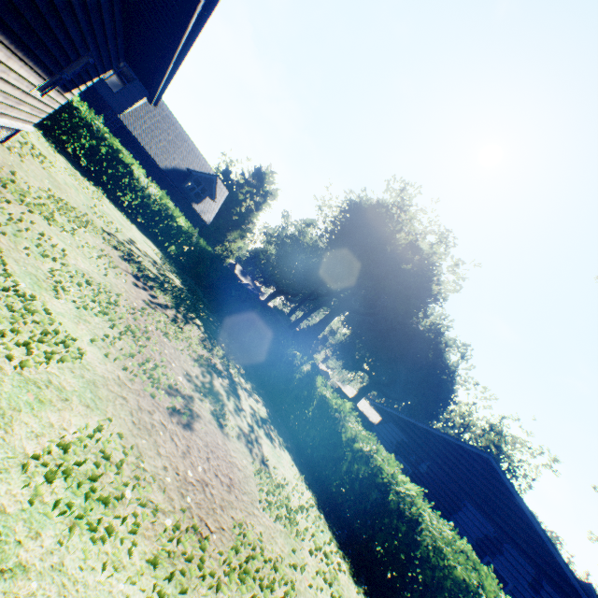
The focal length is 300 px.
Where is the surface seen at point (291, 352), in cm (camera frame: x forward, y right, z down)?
(1442, -38, 259)

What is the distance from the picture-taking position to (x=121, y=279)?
8.40m

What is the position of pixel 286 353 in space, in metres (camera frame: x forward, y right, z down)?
(14.74, -0.62, 2.70)

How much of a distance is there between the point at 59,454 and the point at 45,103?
30.2 ft

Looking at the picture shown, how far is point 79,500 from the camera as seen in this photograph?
117 inches

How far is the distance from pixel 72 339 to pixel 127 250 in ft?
25.8

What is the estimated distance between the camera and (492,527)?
12508 millimetres

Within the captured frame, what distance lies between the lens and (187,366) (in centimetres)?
778

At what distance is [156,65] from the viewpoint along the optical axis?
6.79 m

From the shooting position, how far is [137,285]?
31.2ft

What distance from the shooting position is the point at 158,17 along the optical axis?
15.5 ft

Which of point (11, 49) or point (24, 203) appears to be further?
point (24, 203)

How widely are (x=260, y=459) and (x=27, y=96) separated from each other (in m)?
9.79

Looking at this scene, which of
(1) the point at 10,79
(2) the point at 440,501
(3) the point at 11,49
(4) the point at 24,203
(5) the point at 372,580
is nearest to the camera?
(3) the point at 11,49

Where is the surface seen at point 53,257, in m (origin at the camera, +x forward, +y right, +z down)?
(5.93, -4.87, -0.83)

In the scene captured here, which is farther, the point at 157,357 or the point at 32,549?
the point at 157,357

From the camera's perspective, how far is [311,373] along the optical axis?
12.9 m

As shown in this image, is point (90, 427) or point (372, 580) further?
point (372, 580)

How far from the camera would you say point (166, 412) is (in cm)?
527

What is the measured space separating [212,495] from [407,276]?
115ft

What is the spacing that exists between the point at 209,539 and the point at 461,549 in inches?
313

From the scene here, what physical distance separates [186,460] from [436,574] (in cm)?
659

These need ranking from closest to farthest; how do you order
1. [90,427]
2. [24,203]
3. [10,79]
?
[90,427]
[10,79]
[24,203]
